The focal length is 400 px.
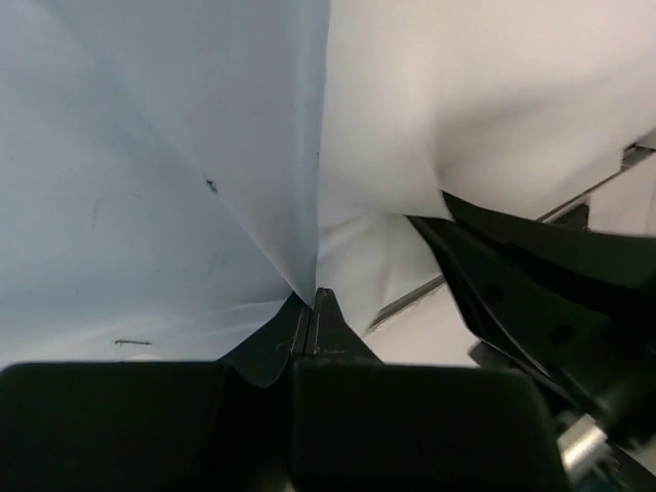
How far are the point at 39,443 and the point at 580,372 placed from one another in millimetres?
120

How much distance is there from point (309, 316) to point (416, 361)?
410 mm

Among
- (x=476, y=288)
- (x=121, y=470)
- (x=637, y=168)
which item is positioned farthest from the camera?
(x=637, y=168)

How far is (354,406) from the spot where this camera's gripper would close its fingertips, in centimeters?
11.8

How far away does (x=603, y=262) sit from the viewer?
0.12 meters

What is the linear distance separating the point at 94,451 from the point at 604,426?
124 mm

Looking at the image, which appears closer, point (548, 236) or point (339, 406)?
point (339, 406)

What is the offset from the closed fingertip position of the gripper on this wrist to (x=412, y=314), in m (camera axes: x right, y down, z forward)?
(0.102, 0.056, 0.307)

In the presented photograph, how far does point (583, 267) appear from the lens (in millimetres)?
124

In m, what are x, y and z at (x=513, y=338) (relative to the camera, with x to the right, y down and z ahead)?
(0.058, 0.028, 0.125)

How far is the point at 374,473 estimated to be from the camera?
1.14 inches

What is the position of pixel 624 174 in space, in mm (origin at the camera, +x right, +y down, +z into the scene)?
(452, -114, 606)

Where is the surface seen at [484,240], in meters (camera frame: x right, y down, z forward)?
(0.062, -0.004, 0.159)

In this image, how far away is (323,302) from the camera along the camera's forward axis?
12.3cm

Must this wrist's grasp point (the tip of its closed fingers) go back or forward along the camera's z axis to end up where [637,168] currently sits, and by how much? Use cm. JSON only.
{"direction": "forward", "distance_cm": 47.1}

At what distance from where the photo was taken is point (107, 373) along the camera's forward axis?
34mm

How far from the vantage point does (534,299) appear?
128mm

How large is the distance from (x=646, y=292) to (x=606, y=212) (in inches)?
24.28

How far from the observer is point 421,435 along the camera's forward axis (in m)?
0.03

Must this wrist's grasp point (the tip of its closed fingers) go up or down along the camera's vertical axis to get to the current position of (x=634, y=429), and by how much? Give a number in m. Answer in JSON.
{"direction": "down", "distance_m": 0.032}

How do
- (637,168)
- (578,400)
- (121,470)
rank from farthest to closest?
(637,168), (578,400), (121,470)

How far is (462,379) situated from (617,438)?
11.1cm

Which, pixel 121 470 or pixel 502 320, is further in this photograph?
pixel 502 320

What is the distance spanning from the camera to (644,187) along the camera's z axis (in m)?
0.66

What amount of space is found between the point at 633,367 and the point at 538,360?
0.02 m

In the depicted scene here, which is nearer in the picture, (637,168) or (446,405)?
(446,405)

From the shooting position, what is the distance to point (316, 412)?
3.2 cm
